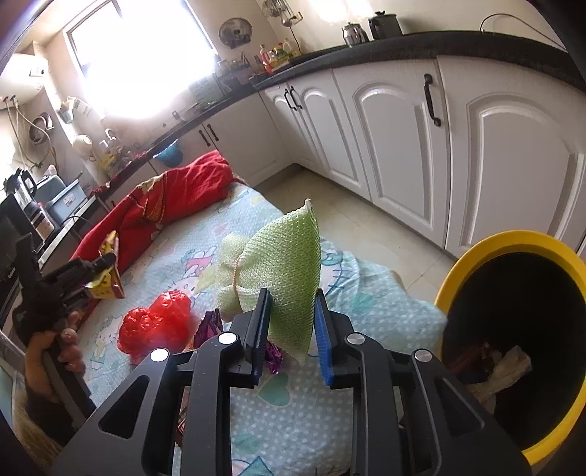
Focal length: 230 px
the crumpled red plastic bag seen at (158, 326) camera distance: 18.3 centimetres
the purple wrapper seen at (211, 326) camera distance: 16.4 centimetres
point (191, 230) vs point (373, 315) farther: point (191, 230)
camera depth of point (348, 193): 120.7 centimetres
